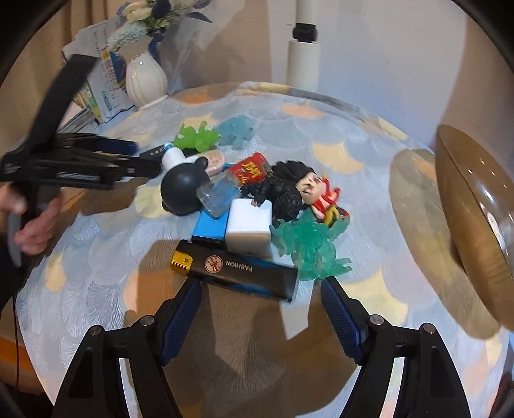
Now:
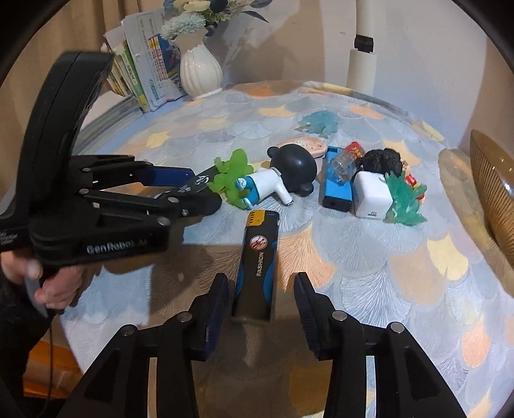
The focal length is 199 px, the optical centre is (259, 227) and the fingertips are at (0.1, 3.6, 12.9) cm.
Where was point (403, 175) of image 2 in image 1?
[304, 201]
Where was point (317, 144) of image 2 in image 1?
[215, 159]
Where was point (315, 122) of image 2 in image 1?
[224, 133]
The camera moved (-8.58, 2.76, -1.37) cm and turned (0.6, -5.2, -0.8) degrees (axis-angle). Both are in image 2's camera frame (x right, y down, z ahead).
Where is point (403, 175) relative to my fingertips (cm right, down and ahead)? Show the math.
Same point in image 1: (304, 201)
Lens distortion: too large to triangulate
Depth: about 13.5 cm
Right of the camera: about 12.5 cm
Down from the camera: about -4.5 cm
From the fingertips = (right, down, depth) - fingertips = (12.5, -4.5, 13.5) - (0.1, 3.6, 12.9) = (12.4, -8.1, 0.6) cm
Is that point where the fingertips would close? no
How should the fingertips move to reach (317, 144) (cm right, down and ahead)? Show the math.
Same point in image 1: (215, 159)
Lens distortion: too large to triangulate
Depth: about 19.2 cm
Right of the camera: about 6.2 cm
Down from the camera: about -8.8 cm
From the fingertips = (right, down, depth) - fingertips = (6.2, -8.8, 19.2) - (0.1, 3.6, 12.9) = (6.1, -12.4, 6.3) cm
Is that point where the fingertips would close? no
